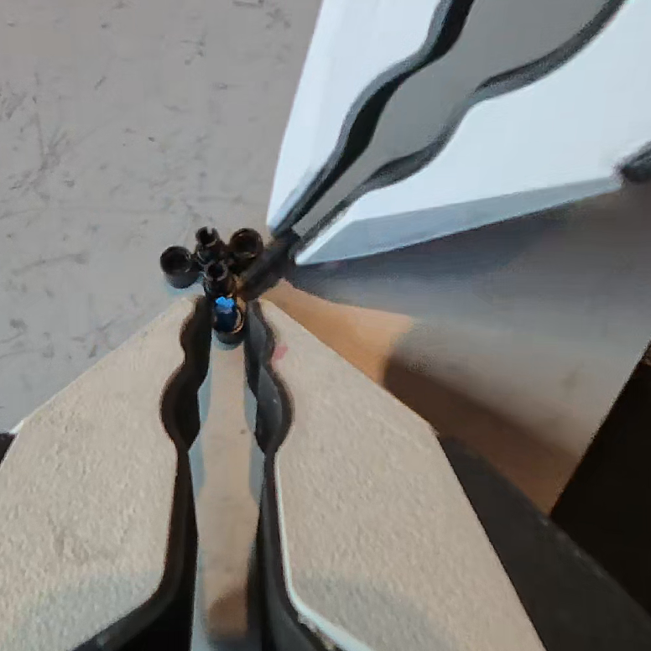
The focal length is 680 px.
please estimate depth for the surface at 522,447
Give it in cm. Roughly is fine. about 15 cm
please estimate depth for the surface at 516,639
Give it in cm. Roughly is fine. about 7 cm
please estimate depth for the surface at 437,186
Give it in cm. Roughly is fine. about 12 cm
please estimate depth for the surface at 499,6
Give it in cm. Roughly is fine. about 18 cm
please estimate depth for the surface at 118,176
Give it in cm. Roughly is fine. about 16 cm
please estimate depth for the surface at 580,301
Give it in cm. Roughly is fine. about 16 cm
